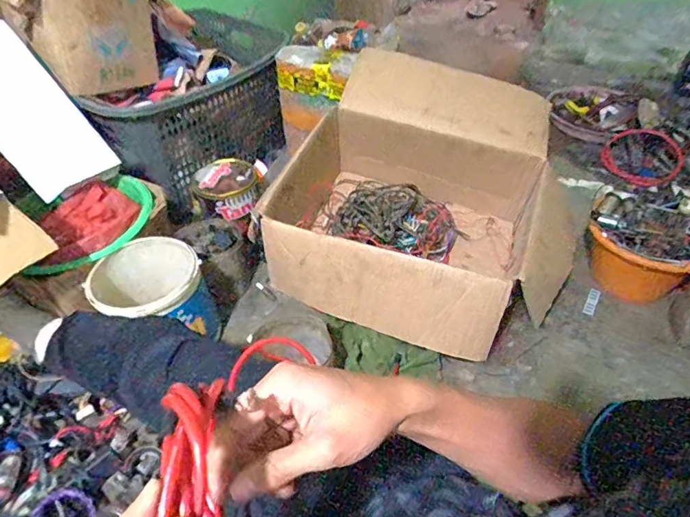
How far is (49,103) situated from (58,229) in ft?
0.963

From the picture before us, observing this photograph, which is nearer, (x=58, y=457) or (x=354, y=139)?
(x=58, y=457)

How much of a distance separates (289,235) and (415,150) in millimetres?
388

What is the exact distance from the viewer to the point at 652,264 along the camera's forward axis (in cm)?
86.2

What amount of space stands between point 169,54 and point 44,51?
10.55 inches

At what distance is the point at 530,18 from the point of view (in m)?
2.164

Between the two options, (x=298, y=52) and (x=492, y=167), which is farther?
(x=298, y=52)

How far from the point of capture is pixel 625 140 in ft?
4.030

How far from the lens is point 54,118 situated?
993 millimetres

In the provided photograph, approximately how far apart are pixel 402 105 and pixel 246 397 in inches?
36.22

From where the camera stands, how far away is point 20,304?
86.5 centimetres

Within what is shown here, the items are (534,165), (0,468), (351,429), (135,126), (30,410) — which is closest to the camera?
(351,429)

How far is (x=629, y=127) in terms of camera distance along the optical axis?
130.0cm

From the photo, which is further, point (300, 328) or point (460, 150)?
point (460, 150)

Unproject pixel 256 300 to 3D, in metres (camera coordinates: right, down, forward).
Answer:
(-0.188, 0.091, 1.048)

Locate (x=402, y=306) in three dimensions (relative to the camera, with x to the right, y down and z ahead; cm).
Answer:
(10.4, 8.5, 83.0)

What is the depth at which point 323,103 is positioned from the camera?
1.188 metres

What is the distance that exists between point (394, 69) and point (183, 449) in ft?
3.365

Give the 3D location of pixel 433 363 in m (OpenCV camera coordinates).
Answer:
(0.169, 0.198, 0.879)

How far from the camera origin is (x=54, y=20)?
0.959 meters

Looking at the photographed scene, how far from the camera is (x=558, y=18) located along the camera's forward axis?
1587 millimetres

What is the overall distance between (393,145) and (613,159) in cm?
64.6

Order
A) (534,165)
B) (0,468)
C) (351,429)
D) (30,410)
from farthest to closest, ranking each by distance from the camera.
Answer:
(534,165) > (30,410) > (0,468) > (351,429)
